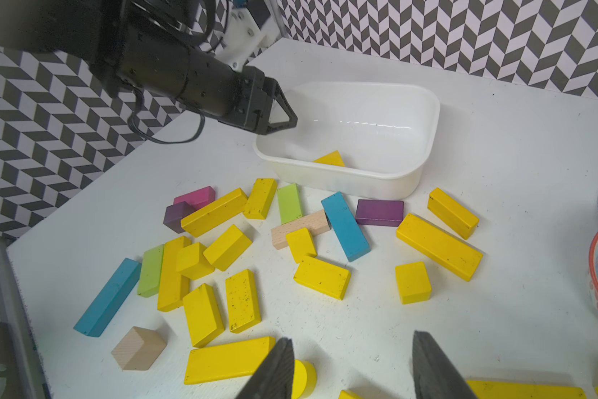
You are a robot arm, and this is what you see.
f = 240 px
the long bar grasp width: 0.033 m.
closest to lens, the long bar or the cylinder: The cylinder.
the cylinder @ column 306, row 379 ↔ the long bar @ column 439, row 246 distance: 0.183 m.
